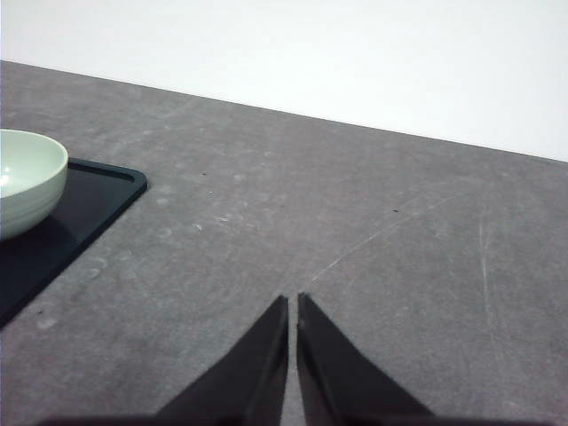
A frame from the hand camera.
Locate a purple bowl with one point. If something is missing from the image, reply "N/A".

N/A

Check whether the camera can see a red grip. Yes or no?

no

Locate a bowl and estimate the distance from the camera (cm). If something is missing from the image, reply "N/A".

(27, 177), 35.3cm

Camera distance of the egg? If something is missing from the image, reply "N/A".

N/A

